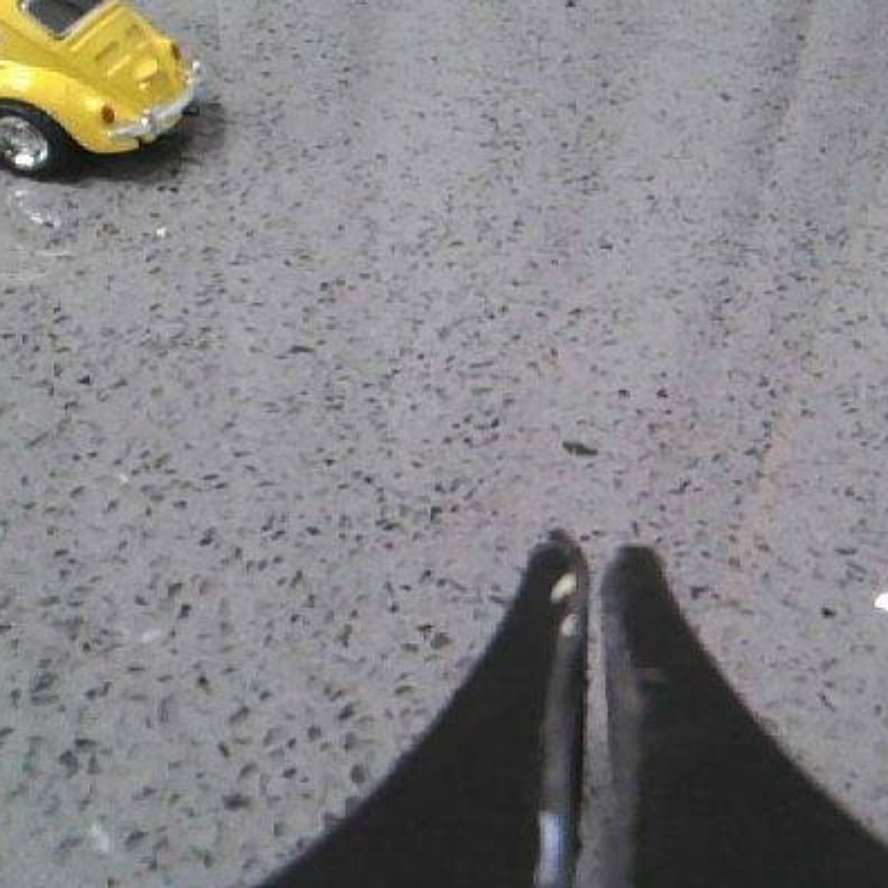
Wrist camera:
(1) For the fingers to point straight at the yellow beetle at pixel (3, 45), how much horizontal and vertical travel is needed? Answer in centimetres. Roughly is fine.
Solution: left by 13 cm, up by 4 cm
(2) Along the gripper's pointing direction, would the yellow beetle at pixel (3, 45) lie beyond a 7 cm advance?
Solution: yes
